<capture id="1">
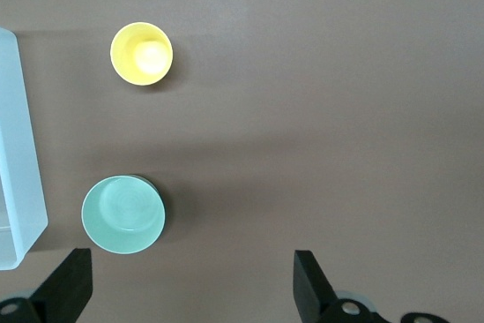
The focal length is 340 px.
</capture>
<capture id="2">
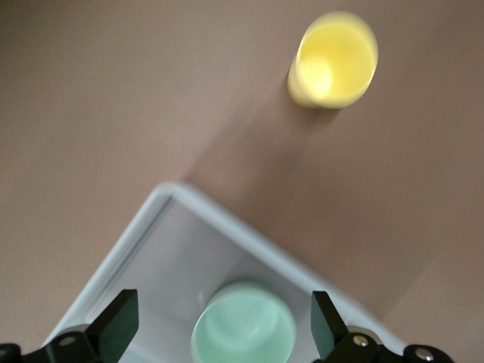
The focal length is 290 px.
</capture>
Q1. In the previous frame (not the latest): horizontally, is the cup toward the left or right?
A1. left

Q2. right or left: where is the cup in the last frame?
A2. right

